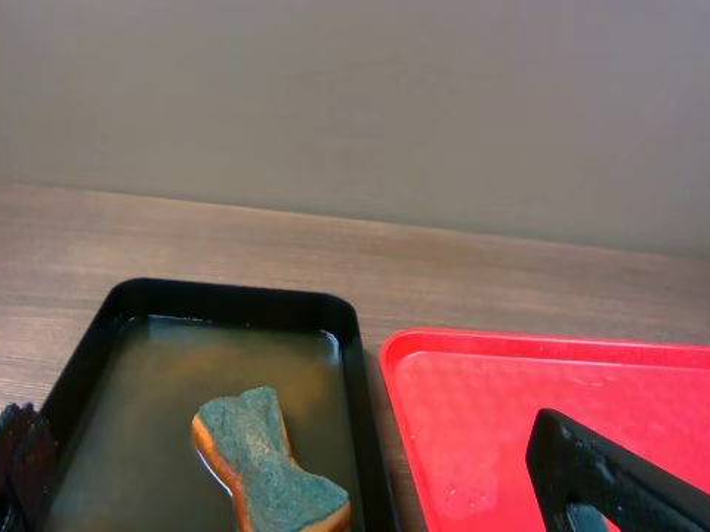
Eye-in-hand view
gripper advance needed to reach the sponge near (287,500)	9 cm
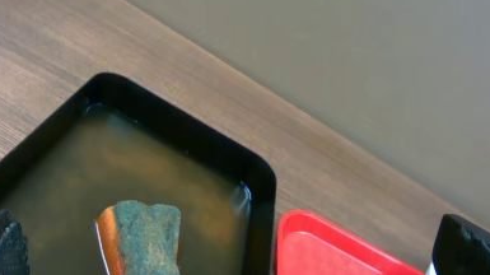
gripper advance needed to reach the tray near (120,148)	23 cm
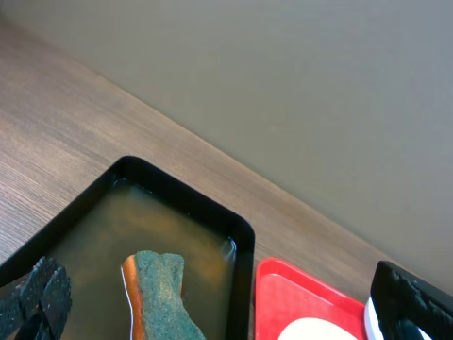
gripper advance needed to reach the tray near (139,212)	23 cm
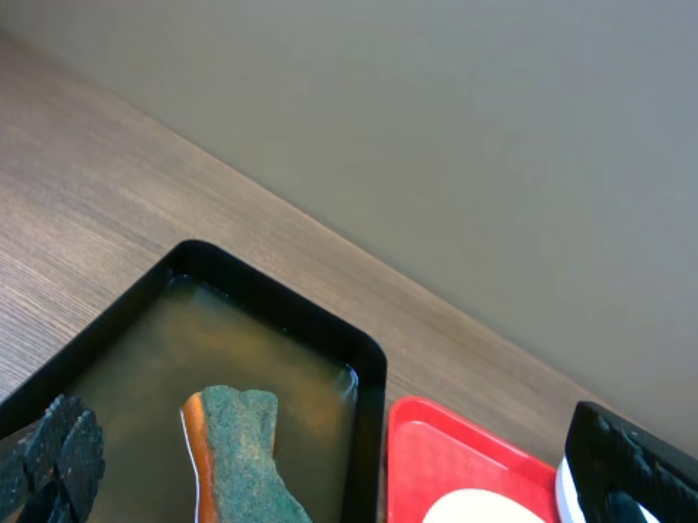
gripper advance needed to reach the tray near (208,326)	23 cm
